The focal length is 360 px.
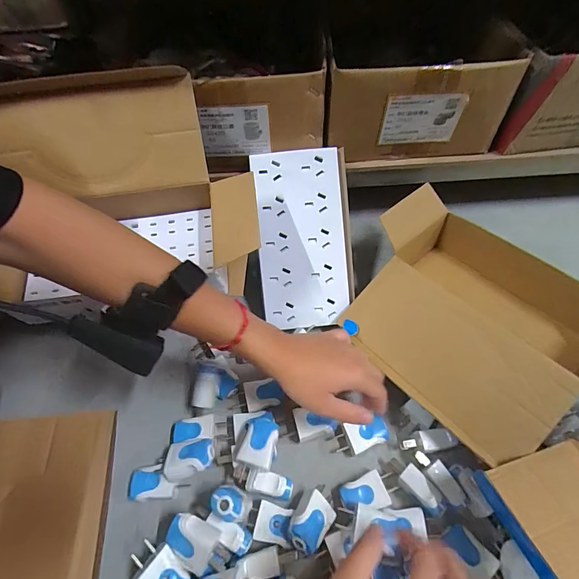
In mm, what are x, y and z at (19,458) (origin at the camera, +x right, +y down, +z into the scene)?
(-242, 151, 331)

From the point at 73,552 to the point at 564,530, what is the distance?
1.263 ft

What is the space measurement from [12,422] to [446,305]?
45.5 cm

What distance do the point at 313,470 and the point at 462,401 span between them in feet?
0.542

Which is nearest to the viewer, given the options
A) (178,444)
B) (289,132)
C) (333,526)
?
(333,526)

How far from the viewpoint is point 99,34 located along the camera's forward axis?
0.438m

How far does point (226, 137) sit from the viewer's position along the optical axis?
1.334 feet

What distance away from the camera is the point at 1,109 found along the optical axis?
1.089ft

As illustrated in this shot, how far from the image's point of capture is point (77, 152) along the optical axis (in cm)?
35.5

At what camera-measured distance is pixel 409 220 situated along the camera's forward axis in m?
0.435

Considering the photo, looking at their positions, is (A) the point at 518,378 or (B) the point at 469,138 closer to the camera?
(A) the point at 518,378

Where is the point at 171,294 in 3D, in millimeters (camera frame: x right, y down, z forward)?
(-83, 3, 253)

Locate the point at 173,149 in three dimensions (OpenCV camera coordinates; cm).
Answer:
(-12.2, -14.7, 36.9)

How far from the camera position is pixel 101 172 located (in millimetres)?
366

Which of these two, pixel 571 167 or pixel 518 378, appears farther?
pixel 571 167

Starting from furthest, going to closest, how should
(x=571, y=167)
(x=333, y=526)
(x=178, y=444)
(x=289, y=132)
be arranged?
(x=571, y=167) → (x=289, y=132) → (x=178, y=444) → (x=333, y=526)

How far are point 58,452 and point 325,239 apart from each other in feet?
1.123

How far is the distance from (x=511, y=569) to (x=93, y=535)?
350mm

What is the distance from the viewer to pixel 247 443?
0.355 metres

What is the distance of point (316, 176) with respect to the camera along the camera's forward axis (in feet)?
1.385

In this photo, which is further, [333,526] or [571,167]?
[571,167]

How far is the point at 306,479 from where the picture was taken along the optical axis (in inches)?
14.82

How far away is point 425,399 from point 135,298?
11.33 inches
